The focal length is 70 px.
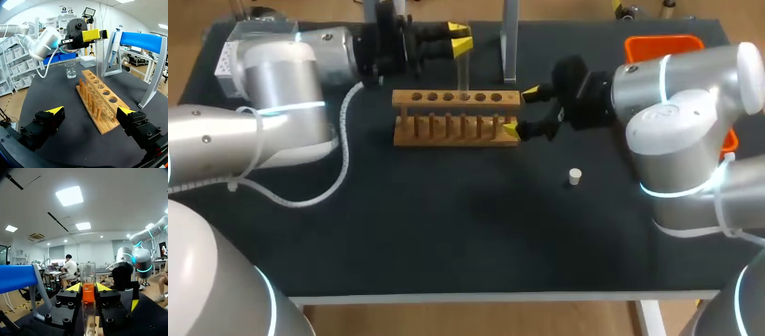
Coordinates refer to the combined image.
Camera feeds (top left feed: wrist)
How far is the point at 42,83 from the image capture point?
1.406ft

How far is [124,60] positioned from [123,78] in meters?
2.053

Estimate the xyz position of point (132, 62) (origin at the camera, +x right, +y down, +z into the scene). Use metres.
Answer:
(2.093, -0.952, 2.612)

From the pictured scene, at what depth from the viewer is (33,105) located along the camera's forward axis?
0.273 m

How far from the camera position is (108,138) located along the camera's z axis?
0.152 m

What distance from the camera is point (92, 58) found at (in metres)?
0.560

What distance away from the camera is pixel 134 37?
0.677 ft

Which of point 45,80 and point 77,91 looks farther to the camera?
point 45,80

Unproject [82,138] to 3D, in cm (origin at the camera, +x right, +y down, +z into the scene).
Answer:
(-0.9, 14.9, 16.4)

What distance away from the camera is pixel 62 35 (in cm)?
133.9

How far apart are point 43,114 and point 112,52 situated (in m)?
0.351

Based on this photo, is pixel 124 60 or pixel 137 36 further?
pixel 124 60

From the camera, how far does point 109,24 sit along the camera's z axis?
1.988m

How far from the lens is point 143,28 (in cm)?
235.9

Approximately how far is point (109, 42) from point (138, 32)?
14.284ft

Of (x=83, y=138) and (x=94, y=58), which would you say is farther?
(x=94, y=58)

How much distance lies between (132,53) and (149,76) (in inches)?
28.01
